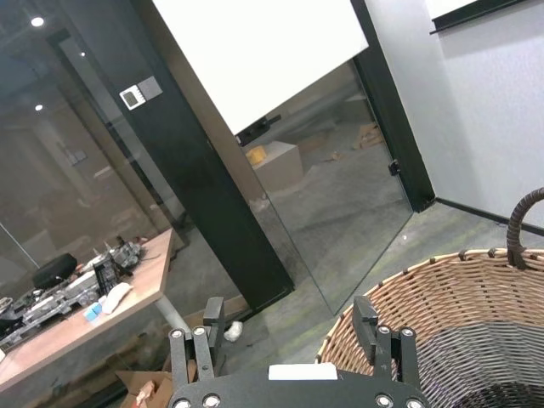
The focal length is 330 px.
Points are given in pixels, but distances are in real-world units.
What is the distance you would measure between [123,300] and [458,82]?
5.358ft

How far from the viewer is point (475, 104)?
143.6cm

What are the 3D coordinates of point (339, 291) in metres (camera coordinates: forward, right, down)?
(1.774, 0.380, 0.450)

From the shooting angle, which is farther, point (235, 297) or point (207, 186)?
point (235, 297)

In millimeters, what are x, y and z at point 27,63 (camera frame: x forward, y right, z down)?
(1523, -1108, -665)

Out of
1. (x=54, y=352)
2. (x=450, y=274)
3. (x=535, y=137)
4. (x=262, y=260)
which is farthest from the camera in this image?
(x=262, y=260)

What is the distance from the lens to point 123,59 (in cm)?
149.8

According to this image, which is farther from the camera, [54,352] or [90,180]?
[90,180]

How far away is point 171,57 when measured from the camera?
1.558 metres

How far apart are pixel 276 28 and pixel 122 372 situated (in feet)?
5.291

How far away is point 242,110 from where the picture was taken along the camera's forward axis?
4.344 ft

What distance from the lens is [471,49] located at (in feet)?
4.298

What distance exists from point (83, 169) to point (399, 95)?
1731 millimetres

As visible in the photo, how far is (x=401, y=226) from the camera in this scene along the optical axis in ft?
6.664

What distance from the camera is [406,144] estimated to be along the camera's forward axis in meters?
1.944

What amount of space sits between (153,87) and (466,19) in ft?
4.375

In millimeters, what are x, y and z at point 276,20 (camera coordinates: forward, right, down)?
(1362, 35, -767)

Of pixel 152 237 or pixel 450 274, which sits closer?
pixel 450 274

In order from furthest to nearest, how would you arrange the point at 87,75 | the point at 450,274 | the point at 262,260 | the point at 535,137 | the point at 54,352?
the point at 262,260 > the point at 87,75 > the point at 535,137 > the point at 54,352 > the point at 450,274

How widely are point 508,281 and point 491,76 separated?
121.7 centimetres

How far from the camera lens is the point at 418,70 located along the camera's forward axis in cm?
162.5

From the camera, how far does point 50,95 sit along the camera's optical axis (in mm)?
1578

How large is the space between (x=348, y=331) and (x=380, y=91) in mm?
1634
